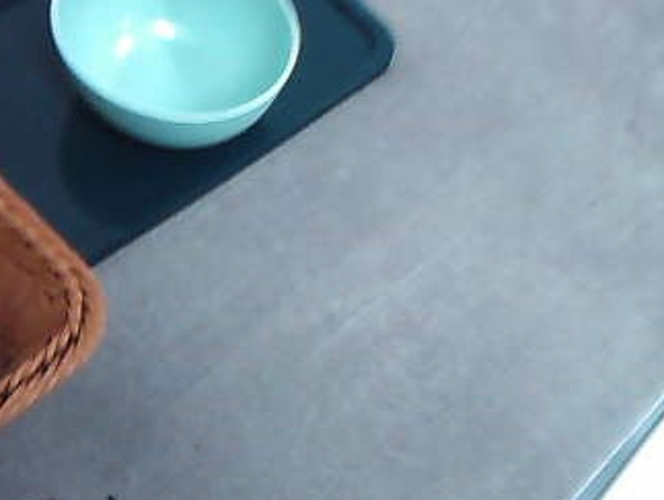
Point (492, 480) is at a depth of 45.5 centimeters.
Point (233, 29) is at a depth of 54.0 centimeters.
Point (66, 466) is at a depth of 42.2 centimeters.
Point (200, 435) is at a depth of 44.0 centimeters.
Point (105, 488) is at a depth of 42.0 centimeters.
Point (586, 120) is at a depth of 59.5 centimeters.
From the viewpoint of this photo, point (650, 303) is 53.0 centimeters away.
